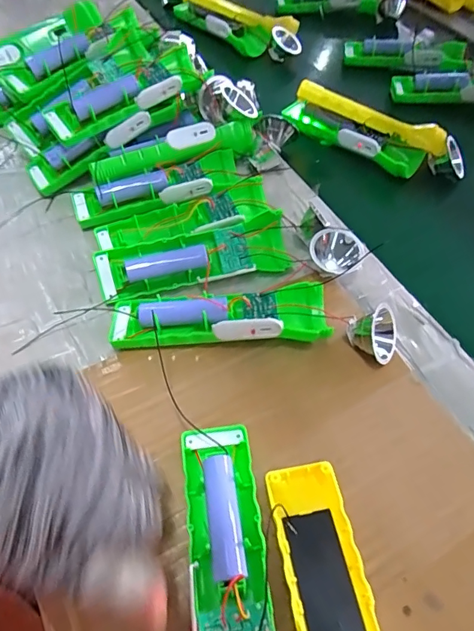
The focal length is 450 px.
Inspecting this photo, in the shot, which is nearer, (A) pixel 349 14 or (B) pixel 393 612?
(B) pixel 393 612

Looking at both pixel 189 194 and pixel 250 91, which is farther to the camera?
pixel 250 91

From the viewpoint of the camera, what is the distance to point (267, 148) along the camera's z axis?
452 mm

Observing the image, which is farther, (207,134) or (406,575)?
(207,134)

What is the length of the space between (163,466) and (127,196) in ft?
0.81

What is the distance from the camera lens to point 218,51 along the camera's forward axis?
64.8cm

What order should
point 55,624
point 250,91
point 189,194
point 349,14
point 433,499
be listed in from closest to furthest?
1. point 55,624
2. point 433,499
3. point 189,194
4. point 250,91
5. point 349,14

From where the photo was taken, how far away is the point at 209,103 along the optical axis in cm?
46.6

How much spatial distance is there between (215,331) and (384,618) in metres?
0.20

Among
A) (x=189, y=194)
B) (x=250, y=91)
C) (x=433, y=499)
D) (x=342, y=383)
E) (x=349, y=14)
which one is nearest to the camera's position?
(x=433, y=499)

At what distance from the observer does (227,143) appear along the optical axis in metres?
0.44

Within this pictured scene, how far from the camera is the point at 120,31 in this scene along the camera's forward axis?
439 millimetres

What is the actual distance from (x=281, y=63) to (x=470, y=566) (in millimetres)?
614

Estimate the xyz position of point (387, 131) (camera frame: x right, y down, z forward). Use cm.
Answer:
(15.9, -19.5, 47.8)

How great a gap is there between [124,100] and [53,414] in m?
0.33

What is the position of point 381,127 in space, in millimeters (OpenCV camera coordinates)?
(152, -198, 476)

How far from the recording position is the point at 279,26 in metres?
0.59

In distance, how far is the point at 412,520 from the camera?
0.28m

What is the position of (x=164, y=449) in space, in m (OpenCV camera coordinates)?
(-0.049, 0.089, 0.302)

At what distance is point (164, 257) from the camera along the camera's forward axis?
363 millimetres

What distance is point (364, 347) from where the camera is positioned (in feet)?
1.11

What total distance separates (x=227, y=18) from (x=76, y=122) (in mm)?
330

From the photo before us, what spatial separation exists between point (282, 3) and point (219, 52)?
0.417 feet
